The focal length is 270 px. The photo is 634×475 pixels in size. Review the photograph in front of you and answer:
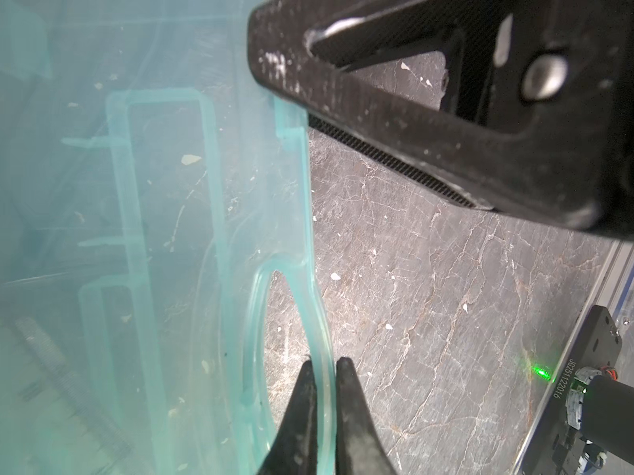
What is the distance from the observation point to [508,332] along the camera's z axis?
9.64 inches

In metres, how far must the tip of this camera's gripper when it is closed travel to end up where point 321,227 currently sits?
0.088

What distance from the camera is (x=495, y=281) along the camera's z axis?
234mm

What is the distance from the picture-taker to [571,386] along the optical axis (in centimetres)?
26.9

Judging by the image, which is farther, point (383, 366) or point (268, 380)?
point (383, 366)

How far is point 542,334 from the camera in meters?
0.266

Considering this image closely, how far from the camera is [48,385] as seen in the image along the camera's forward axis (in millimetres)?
128

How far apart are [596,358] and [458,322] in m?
0.216

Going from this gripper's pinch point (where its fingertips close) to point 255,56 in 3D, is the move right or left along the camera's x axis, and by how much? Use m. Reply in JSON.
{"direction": "left", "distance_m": 0.017}

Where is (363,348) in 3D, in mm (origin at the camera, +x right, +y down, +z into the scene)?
(32, 71, 183)

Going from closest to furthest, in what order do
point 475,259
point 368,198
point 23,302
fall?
point 23,302 < point 368,198 < point 475,259

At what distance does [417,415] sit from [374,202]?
155mm

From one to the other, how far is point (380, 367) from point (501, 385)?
141mm

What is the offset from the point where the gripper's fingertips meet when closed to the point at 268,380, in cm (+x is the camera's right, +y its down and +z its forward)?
(-3.2, 3.0, 6.0)

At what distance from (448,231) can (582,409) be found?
233 millimetres

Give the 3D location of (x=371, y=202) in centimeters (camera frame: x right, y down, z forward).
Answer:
(3.8, -2.3, 18.1)

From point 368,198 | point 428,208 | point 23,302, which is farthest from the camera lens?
point 428,208

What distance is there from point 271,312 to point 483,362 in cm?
19.8

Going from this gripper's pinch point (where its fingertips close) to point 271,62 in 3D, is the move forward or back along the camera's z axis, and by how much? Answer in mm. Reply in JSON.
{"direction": "back", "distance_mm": 39}

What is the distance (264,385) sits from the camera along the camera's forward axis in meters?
0.156

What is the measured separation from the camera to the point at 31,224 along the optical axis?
117 millimetres

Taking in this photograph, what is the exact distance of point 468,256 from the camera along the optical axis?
220 millimetres

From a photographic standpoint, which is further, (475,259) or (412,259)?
(475,259)

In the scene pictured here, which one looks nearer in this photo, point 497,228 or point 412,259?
point 412,259

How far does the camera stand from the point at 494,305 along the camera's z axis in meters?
0.235

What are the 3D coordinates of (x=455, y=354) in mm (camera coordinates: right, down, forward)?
(114, 90, 217)

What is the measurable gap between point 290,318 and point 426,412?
13.7 centimetres
